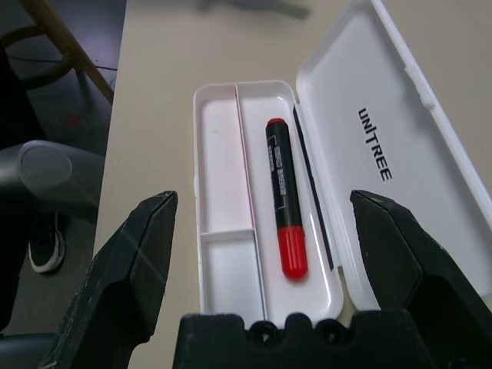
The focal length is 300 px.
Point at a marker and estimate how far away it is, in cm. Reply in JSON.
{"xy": [284, 201], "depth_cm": 20.9}
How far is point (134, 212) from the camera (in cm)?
9.7
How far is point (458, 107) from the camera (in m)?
0.269
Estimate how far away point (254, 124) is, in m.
0.256
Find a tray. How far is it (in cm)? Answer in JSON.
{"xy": [218, 154], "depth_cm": 24.2}
